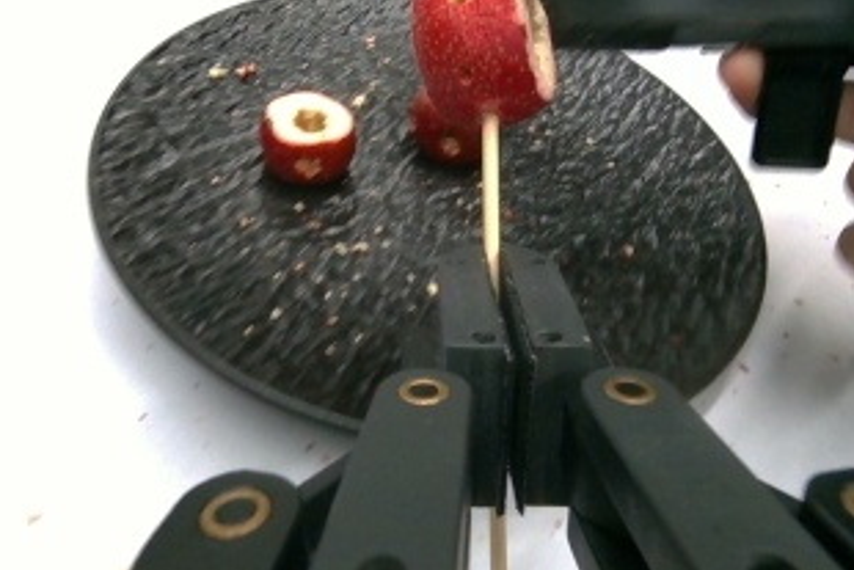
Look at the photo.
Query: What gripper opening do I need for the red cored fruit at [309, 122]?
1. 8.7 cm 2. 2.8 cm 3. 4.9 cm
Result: 2
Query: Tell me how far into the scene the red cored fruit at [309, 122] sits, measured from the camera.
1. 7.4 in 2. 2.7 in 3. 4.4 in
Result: 1
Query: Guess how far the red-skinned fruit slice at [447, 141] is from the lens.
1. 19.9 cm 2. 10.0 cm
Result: 1
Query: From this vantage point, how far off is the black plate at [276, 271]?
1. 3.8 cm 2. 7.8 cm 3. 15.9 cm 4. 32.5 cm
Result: 3
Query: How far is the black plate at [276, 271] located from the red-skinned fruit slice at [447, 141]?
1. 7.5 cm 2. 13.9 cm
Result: 1
